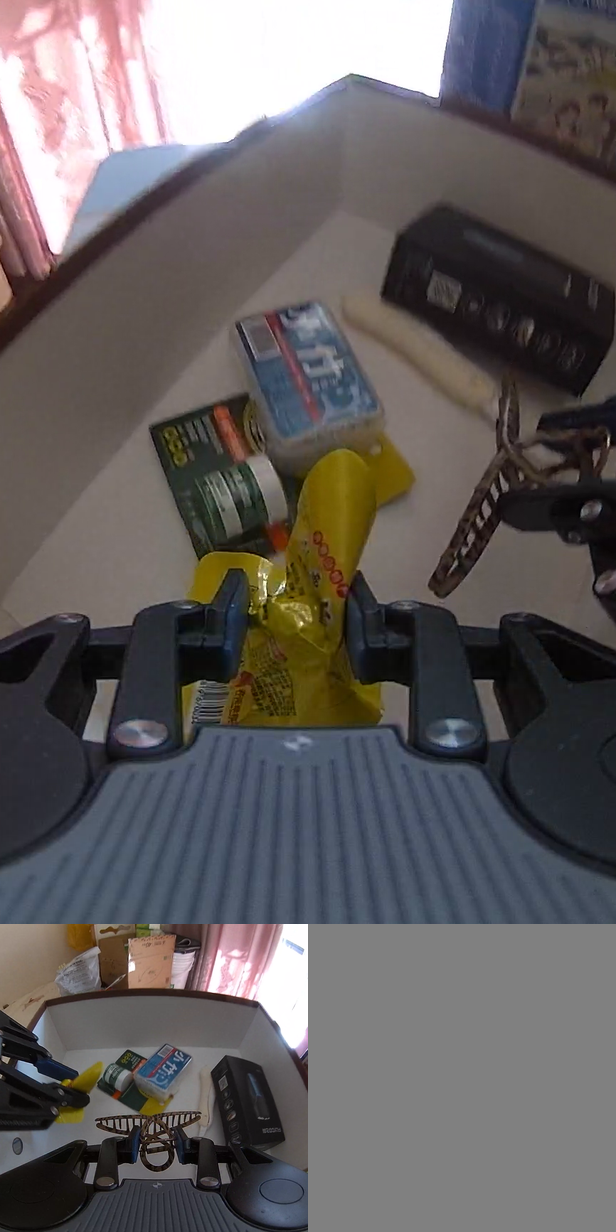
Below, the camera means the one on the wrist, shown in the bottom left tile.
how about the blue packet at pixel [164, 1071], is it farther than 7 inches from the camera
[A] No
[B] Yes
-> [B] Yes
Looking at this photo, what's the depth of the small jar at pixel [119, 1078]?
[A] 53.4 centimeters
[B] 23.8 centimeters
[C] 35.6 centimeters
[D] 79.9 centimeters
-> [B] 23.8 centimeters
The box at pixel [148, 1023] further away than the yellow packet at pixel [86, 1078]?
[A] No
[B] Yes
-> [B] Yes
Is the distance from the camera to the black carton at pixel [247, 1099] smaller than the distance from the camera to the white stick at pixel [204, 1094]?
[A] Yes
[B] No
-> [A] Yes
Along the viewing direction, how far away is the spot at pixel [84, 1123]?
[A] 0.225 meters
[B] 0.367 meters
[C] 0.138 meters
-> [A] 0.225 meters
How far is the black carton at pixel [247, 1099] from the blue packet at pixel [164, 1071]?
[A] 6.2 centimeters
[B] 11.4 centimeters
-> [B] 11.4 centimeters
